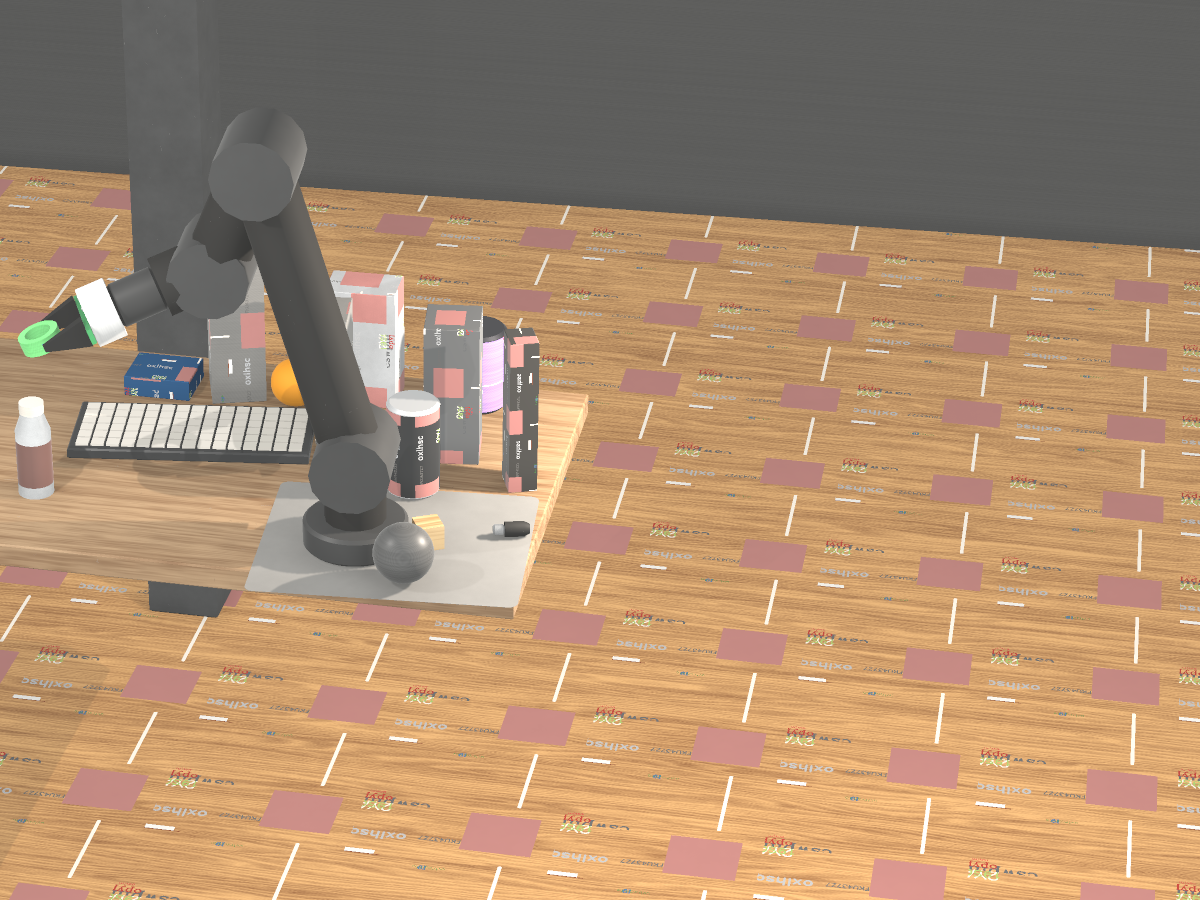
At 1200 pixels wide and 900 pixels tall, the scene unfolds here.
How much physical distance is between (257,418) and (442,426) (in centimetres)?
25.3

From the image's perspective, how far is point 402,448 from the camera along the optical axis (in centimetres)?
398.2

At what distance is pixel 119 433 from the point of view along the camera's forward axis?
13.507 feet

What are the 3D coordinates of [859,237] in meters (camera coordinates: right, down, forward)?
(0.539, -0.442, 6.824)

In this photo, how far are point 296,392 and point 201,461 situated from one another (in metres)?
0.174

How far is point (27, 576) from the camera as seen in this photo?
5518 mm

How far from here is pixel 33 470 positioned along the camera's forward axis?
156.59 inches

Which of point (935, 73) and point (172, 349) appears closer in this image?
point (172, 349)

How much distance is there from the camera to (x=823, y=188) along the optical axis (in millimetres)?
6845

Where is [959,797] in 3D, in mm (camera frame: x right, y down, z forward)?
(548, 530, 5004)

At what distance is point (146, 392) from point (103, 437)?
148 mm

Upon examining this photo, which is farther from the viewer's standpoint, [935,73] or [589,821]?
[935,73]

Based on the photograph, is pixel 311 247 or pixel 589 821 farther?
pixel 589 821

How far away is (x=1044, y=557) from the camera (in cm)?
566.1

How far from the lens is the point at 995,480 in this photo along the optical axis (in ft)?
19.367

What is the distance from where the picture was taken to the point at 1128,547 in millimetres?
5700

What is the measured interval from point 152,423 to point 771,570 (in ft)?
5.597
